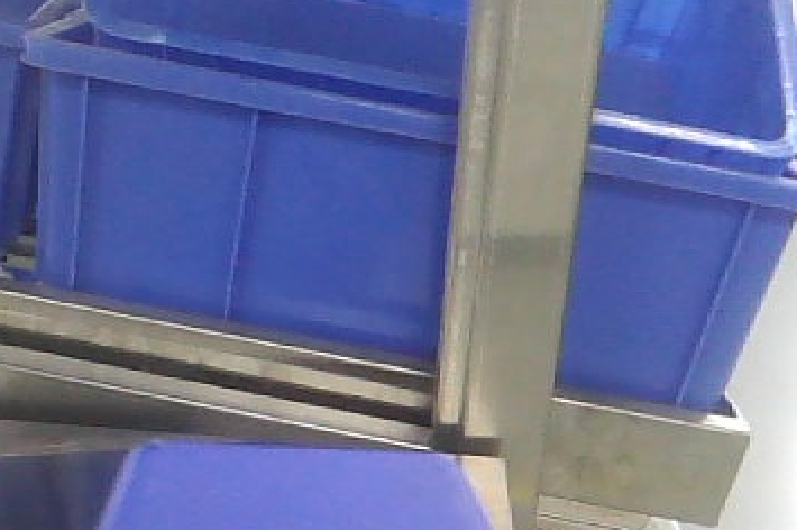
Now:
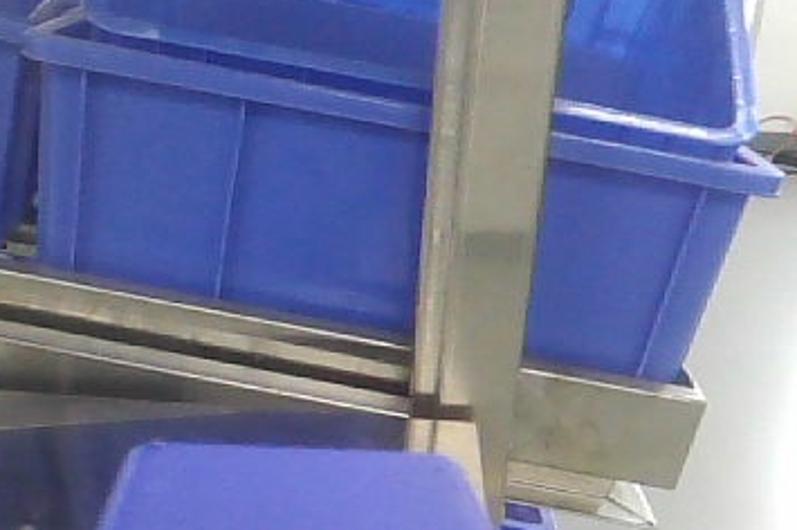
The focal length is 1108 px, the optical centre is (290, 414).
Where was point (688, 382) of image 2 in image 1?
[730, 412]
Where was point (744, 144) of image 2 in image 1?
[795, 158]
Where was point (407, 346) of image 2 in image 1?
[429, 373]
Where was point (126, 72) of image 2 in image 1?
[131, 80]
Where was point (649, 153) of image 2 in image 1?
[693, 167]
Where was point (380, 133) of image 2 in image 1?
[402, 145]
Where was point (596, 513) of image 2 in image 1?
out of view
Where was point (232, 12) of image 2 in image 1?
[245, 13]
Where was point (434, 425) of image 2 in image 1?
[459, 459]
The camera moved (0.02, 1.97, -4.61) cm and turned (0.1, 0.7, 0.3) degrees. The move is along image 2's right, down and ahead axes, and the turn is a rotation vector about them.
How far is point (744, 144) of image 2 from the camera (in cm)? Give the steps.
In image 1: (795, 158)
Lens distortion: small
Corrected for the turn = (795, 158) rotated by (-0.1, -0.7, -0.3) degrees = (777, 159)
Disparity in x = 777 − 744 = 33 px
Pixels from centre = 777 − 290 = 487 px
Depth = (focal length × move right − pixels from centre × move ahead) / disparity = (1108 × 0.02 − 487 × (-4.61)) / 33 = (22.16 − (-2245.07)) / 33 = 2267.23 / 33 = 68.7 cm
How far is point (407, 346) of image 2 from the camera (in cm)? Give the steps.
In image 1: (429, 373)
Lens distortion: small
Corrected for the turn = (429, 373) rotated by (-0.1, -0.7, -0.3) degrees = (415, 374)
Disparity in y = 374 − 346 = 28 px
Pixels from centre = 374 − 414 = -40 px
Depth = (focal length × move down − pixels from centre × move ahead) / disparity = (1108 × 1.97 − (-40) × (-4.61)) / 28 = (2182.76 − 184.4) / 28 = 1998.36 / 28 = 71.4 cm
